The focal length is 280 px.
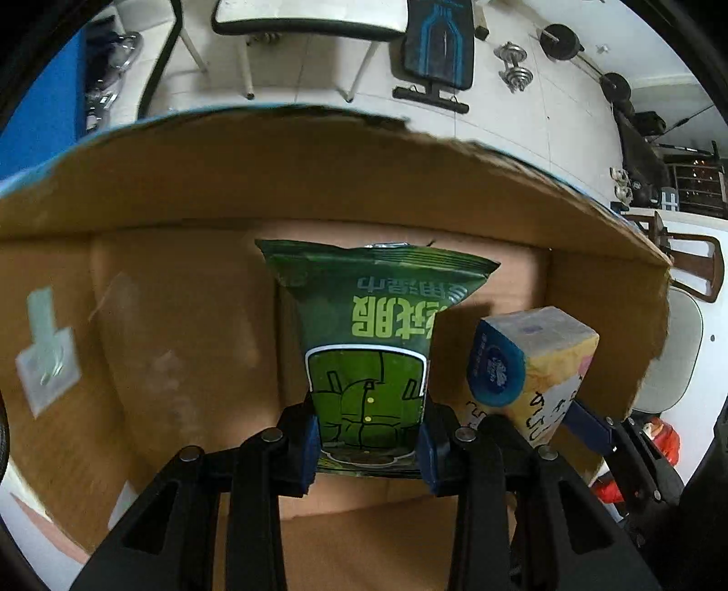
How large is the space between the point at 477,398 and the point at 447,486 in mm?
69

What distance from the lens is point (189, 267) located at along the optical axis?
11.8 centimetres

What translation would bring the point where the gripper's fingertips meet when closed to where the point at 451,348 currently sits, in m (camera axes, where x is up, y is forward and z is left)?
(0.010, 0.035, -0.053)

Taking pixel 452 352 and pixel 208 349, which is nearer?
pixel 208 349

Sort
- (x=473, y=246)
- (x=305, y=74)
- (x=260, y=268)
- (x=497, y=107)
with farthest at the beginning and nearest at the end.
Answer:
(x=497, y=107) → (x=305, y=74) → (x=473, y=246) → (x=260, y=268)

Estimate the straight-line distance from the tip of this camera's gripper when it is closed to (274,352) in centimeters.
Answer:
5.1

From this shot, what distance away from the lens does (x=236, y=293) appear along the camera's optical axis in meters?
0.128

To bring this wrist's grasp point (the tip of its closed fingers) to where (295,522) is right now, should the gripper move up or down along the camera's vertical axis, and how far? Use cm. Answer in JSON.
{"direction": "down", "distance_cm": 14.4}

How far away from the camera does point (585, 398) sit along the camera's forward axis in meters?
0.142

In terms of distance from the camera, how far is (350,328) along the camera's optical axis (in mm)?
84

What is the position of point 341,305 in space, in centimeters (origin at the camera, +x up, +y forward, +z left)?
(0.1, 8.4, 0.8)

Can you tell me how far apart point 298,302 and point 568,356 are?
110 mm

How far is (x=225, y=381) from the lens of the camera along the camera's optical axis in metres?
0.137

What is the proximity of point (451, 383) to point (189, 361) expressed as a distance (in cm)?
15.9

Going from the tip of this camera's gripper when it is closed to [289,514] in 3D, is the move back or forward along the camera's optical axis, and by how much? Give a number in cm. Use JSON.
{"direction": "forward", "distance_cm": 4.5}

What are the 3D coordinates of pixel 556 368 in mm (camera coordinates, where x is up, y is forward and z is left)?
(-25, 95, -80)

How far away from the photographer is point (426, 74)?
65.8 centimetres

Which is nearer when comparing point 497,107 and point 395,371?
point 395,371

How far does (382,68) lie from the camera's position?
68.7 centimetres

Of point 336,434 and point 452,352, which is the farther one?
point 452,352

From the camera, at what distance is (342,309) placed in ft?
0.275

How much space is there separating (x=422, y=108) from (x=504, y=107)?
16.64 inches

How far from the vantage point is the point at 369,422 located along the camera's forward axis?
9.0 cm

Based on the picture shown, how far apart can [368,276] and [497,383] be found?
7.7 centimetres

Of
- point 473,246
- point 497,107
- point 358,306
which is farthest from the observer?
point 497,107

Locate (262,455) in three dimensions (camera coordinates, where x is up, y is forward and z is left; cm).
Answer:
(-4.1, 6.7, 2.9)

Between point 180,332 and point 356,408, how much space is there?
0.336ft
